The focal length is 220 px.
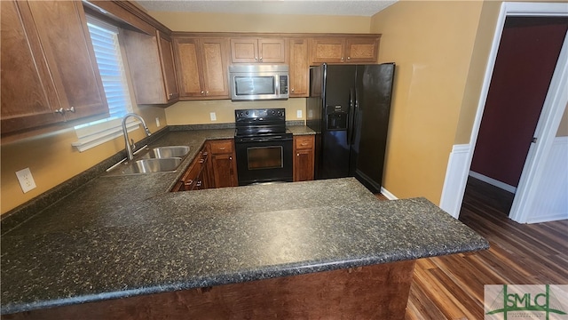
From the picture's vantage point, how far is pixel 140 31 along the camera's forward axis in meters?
2.14

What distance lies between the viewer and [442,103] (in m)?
2.15

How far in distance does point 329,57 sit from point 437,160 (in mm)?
1917

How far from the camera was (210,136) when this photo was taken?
118 inches

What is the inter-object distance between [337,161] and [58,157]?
280cm

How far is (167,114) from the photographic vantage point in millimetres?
3287

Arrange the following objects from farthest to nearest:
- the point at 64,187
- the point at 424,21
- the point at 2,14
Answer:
the point at 424,21 → the point at 64,187 → the point at 2,14

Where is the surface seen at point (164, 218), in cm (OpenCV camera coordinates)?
(-57, 28, 107)

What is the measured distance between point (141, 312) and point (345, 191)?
1078 mm

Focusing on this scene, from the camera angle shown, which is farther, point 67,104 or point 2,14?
point 67,104

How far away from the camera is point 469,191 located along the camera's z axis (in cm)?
328

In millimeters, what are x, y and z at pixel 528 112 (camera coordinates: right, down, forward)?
(3192, -620, 2912)

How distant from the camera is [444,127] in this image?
7.04 ft

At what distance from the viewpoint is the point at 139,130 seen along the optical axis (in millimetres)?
2432

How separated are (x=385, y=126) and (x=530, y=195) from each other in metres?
1.63

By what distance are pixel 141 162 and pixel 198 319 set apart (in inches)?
66.2

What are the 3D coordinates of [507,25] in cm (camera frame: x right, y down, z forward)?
(283, -171, 283)

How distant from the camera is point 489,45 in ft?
6.05

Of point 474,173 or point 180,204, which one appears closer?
point 180,204

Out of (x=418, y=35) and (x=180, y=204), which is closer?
(x=180, y=204)

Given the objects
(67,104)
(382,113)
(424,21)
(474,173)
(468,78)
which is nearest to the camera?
(67,104)

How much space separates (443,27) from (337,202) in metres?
2.07

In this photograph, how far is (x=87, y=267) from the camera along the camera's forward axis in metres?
0.66
